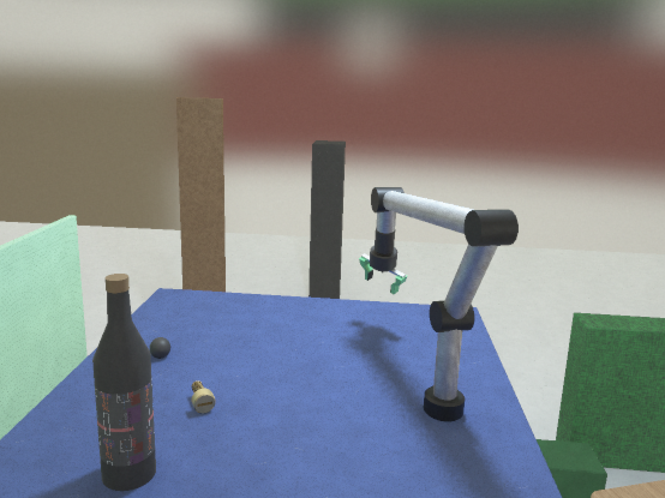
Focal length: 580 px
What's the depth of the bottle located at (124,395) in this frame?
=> 76.7 cm
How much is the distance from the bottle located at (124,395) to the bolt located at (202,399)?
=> 23.4 cm
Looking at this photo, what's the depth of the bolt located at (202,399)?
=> 98.6 cm
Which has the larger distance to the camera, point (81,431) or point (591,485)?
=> point (591,485)
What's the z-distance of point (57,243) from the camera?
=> 144.9 cm
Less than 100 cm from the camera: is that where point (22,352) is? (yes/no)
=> no
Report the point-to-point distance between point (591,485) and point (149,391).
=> 175.1 cm
